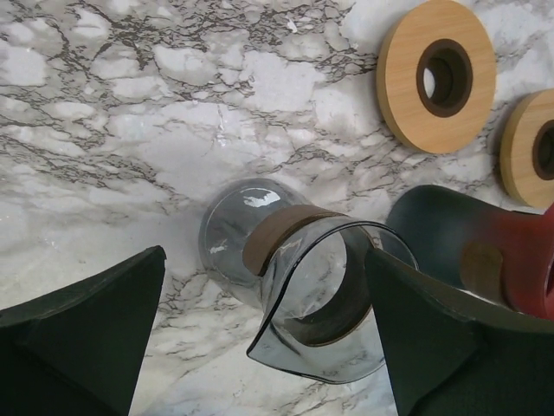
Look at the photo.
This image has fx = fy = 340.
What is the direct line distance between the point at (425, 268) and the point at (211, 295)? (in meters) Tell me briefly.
Close to 0.172 m.
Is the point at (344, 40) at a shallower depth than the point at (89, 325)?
Nope
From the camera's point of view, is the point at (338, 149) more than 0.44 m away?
Nope
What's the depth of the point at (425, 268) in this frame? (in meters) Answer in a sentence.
It's 0.276 m away.
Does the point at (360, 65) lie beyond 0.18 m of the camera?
Yep
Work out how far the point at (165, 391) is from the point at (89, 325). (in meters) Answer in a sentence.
That's roughly 0.196 m.
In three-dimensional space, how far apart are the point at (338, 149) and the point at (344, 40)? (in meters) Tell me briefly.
Roughly 0.084 m in a straight line.
